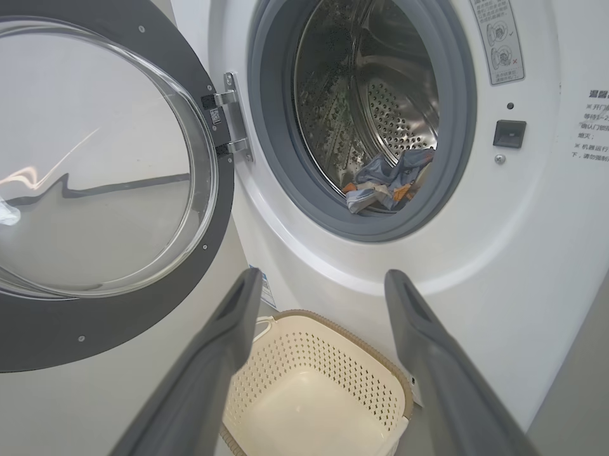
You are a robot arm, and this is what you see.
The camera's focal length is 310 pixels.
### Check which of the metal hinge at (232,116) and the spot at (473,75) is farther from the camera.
The metal hinge at (232,116).

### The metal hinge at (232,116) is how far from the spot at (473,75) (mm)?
About 375 mm.

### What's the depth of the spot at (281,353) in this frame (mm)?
About 600 mm.

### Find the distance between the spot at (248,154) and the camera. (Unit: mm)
About 568 mm.

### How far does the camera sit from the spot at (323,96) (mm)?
About 748 mm.

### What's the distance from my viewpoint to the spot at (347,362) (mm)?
About 531 mm.

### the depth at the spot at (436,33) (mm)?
About 275 mm.

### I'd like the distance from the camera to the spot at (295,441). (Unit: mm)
About 504 mm.

